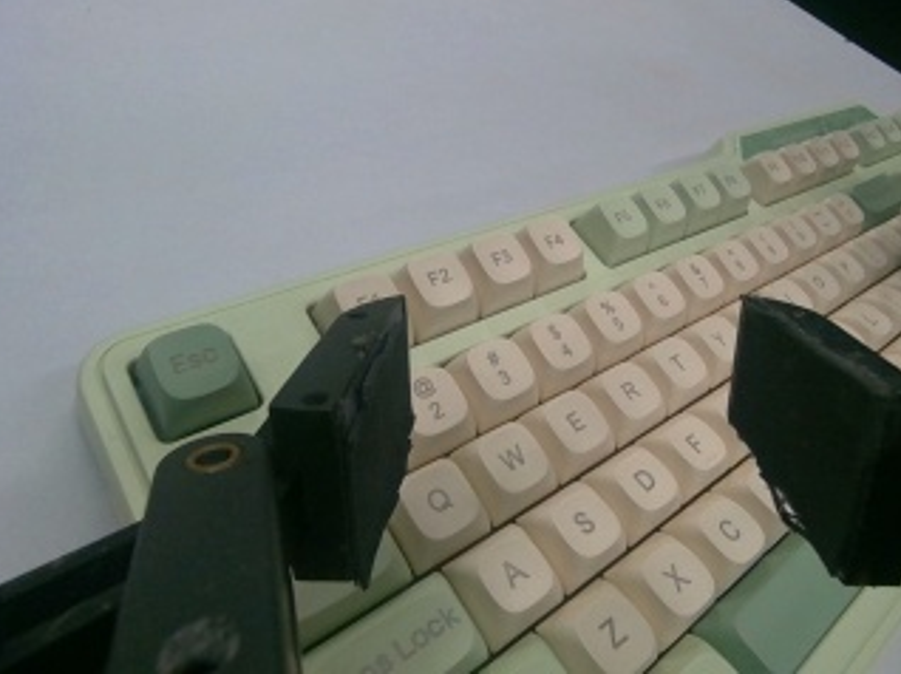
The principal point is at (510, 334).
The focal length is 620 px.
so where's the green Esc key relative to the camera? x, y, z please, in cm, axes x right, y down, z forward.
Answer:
(-5.9, 1.0, 11.4)
